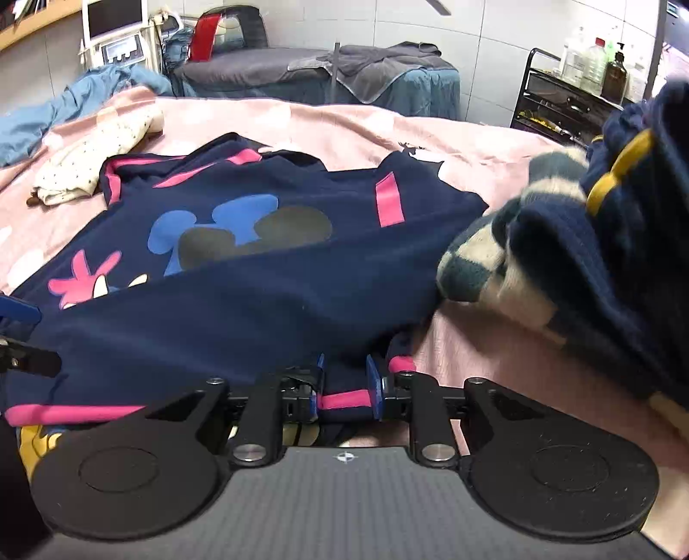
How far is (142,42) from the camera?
1.003 meters

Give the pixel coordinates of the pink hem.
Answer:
(345, 399)

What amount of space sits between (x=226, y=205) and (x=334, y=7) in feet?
5.992

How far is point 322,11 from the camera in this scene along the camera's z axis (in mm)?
1398

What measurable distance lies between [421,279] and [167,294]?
0.558 ft

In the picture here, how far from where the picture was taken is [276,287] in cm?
18.2

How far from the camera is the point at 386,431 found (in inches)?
5.22

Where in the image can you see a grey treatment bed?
[310,73]

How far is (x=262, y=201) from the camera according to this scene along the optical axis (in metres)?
0.283

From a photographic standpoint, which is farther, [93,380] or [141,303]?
[141,303]

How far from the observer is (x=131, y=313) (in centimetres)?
19.0

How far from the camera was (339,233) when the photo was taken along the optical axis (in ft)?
0.810

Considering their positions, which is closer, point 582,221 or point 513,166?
point 582,221

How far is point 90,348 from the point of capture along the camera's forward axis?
16.8 cm

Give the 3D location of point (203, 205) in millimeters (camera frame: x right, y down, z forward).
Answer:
(-143, -75, 292)

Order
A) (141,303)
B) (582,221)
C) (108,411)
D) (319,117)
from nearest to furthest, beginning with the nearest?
1. (582,221)
2. (108,411)
3. (141,303)
4. (319,117)

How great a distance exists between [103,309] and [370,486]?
242 mm

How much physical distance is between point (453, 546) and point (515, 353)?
0.151 m

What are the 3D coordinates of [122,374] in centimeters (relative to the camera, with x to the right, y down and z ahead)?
(-13.9, 5.8, 15.7)
